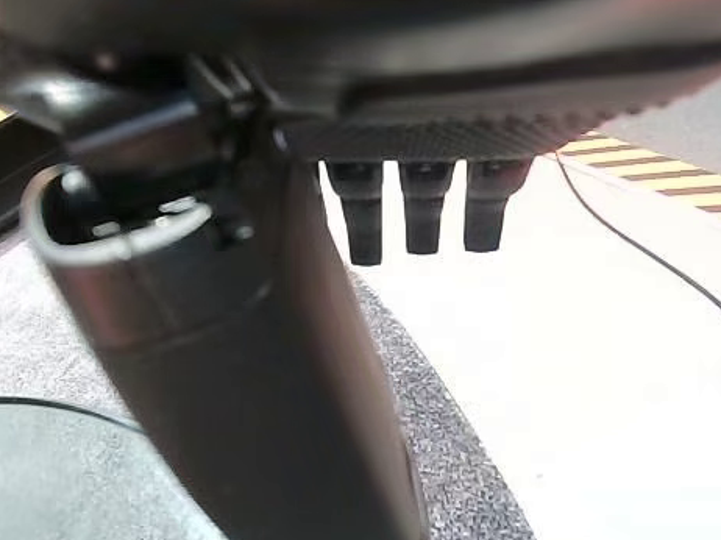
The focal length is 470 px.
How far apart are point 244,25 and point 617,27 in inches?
1.46

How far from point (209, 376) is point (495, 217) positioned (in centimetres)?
9.9

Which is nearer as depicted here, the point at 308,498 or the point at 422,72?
the point at 422,72

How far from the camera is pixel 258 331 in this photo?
62 millimetres

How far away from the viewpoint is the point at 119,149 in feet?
0.176

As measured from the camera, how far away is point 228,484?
0.230ft

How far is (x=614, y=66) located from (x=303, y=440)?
2.46 inches

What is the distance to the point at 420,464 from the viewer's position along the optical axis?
1.571 ft

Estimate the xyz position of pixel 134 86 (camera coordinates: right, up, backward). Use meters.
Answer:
(-0.024, 0.019, -0.052)

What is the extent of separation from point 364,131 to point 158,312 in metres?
0.034

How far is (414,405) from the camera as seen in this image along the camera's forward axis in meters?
0.534

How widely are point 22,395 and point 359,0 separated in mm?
832

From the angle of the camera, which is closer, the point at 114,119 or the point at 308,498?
the point at 114,119

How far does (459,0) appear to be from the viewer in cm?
4.6

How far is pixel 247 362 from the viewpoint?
0.207 ft

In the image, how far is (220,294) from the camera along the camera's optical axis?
0.194ft

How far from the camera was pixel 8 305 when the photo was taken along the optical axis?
880mm

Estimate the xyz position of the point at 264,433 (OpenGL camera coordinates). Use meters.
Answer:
(-0.014, -0.024, -0.068)

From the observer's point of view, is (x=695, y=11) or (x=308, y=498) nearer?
(x=695, y=11)

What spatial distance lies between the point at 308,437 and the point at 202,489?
0.017m

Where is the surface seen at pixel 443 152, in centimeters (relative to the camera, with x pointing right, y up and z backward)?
(1.2, 1.7, -7.0)
